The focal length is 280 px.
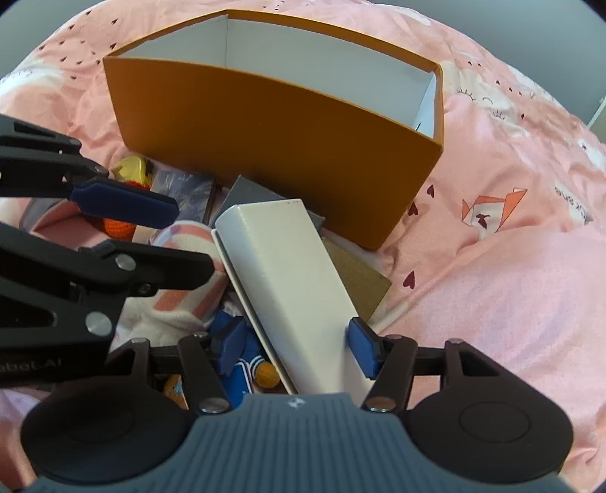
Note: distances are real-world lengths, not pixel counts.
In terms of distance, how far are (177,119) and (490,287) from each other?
0.916ft

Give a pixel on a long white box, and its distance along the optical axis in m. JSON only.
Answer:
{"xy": [288, 273], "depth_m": 0.131}

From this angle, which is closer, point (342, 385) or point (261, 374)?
point (342, 385)

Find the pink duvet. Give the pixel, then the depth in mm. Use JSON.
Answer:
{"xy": [511, 303], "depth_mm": 149}

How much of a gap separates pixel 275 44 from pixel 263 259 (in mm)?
342

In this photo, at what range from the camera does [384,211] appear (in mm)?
196

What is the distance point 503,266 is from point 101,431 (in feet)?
0.772

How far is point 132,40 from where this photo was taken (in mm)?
337

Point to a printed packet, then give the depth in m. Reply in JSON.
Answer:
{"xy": [186, 190], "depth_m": 0.226}

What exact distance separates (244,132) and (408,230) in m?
0.157

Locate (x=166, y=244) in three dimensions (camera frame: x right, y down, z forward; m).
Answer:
(-0.076, -0.005, 0.150)

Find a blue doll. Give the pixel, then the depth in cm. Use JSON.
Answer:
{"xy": [246, 372], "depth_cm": 14.9}

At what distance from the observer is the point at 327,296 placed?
0.467ft

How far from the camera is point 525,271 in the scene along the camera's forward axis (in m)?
0.155

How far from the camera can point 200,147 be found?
22.4cm

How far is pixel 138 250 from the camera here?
0.080 metres

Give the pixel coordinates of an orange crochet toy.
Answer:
[119, 228]

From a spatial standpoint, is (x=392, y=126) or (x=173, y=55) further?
(x=173, y=55)

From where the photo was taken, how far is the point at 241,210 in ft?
0.409

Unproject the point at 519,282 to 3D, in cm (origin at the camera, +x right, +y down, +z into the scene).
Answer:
(15.3, 2.0, 15.3)

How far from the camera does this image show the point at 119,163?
0.805 ft

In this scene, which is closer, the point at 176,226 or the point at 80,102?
the point at 176,226
